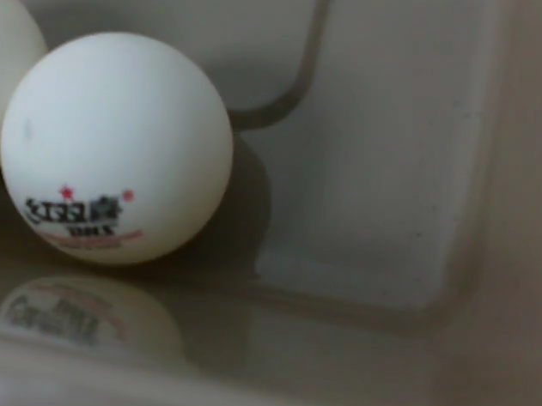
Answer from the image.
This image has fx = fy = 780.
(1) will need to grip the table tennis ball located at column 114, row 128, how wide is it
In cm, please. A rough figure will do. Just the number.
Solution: 4
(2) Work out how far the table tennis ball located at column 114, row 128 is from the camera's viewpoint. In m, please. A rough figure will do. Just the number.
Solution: 0.12
